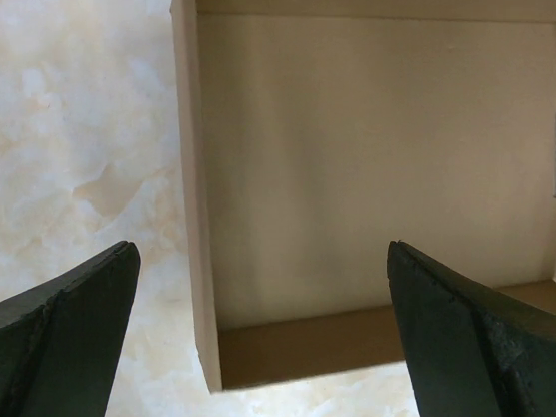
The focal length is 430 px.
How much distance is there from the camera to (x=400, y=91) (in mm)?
273

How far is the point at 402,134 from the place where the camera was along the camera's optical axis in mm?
277

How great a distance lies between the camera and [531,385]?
2.76 inches

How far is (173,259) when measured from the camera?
27.7 cm

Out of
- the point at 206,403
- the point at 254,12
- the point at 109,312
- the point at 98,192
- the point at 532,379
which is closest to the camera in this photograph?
the point at 532,379

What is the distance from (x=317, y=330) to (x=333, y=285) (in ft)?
0.102

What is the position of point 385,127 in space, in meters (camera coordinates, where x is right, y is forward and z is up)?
(0.067, 0.274, 0.051)

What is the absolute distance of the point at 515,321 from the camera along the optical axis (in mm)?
82

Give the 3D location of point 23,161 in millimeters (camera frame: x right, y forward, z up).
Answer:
(-156, 257, 29)

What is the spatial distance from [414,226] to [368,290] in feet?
0.170

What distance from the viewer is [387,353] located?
9.57 inches

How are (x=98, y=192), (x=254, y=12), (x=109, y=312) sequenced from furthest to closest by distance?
(x=98, y=192), (x=254, y=12), (x=109, y=312)

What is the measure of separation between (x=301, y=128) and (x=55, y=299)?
7.61 inches

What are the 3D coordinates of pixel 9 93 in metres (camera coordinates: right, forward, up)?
(-0.162, 0.252, 0.069)

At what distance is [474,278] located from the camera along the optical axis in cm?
30.3

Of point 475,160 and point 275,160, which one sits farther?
point 475,160

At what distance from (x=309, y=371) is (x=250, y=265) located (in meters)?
0.070

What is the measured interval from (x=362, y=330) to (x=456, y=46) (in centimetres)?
18.9

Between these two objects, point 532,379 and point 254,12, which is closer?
point 532,379

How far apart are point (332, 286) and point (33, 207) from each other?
19.2cm

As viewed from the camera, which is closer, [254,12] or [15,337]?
[15,337]

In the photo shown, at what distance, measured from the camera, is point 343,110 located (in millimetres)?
266

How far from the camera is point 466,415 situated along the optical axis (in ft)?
0.305
